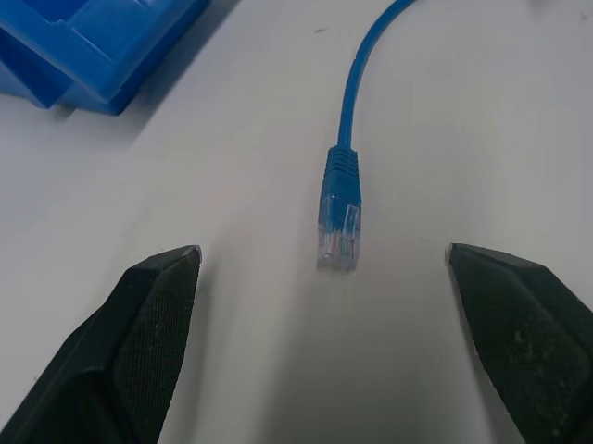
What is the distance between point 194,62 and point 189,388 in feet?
0.509

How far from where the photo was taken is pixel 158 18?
0.153 m

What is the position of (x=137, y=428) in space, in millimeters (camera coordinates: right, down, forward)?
(-28, 36, 63)

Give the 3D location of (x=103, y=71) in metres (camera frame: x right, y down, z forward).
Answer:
(-0.075, -0.059, 0.141)

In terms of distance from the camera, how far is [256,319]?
10.9 centimetres

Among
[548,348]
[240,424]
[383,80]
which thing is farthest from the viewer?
[383,80]

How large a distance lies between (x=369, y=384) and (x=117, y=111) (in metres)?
0.164

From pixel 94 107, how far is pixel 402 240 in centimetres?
15.8

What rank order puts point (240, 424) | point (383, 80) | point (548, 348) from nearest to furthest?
1. point (548, 348)
2. point (240, 424)
3. point (383, 80)

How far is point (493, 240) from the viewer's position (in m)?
0.107

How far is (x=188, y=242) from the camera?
0.416 ft

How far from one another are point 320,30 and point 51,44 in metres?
0.111

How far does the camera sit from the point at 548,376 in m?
0.062

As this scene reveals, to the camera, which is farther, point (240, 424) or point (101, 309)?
point (240, 424)

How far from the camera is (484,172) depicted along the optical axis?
0.118 metres

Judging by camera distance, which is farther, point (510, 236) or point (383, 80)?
point (383, 80)

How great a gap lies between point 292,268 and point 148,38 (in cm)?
11.6

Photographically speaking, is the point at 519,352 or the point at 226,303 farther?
the point at 226,303

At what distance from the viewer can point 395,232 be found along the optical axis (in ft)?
0.373

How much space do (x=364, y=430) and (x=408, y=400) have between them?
1.3cm

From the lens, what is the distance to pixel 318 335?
0.103 metres

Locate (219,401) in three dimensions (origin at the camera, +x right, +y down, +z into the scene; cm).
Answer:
(-2.1, 4.9, 9.9)

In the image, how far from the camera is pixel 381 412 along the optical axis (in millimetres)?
91
